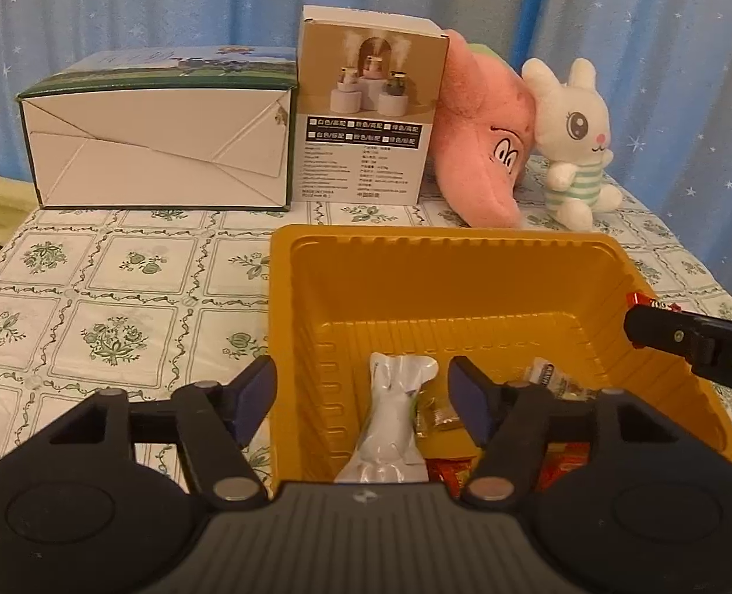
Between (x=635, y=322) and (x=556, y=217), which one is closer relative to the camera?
(x=635, y=322)

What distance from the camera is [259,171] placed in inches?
14.89

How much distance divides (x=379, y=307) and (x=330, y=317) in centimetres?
3.5

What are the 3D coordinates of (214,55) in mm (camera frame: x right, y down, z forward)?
(-166, -258, 398)

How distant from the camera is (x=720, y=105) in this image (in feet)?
1.84

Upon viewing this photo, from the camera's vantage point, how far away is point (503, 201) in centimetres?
38.8

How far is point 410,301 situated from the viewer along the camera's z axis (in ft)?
1.02

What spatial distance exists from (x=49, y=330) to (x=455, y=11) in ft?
1.96

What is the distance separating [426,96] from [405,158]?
6.7 centimetres

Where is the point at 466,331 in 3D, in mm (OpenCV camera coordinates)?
(75, 26, 318)

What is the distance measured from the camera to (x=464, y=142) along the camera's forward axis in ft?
1.36

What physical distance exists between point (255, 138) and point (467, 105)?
0.697 feet

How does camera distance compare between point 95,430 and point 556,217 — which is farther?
point 556,217

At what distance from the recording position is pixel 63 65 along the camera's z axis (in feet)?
2.04

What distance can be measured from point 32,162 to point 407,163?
1.261 feet

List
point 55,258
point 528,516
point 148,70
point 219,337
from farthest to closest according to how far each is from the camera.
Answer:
point 148,70
point 55,258
point 219,337
point 528,516

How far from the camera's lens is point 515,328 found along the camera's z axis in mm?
326

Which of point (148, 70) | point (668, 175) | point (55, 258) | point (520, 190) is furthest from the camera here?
point (668, 175)

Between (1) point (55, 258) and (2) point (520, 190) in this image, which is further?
(2) point (520, 190)

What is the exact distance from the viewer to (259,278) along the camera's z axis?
1.102ft

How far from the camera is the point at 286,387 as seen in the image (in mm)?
193

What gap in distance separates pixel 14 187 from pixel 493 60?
94.0cm

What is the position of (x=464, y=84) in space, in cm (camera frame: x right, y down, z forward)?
(9.8, -20.8, 38.5)
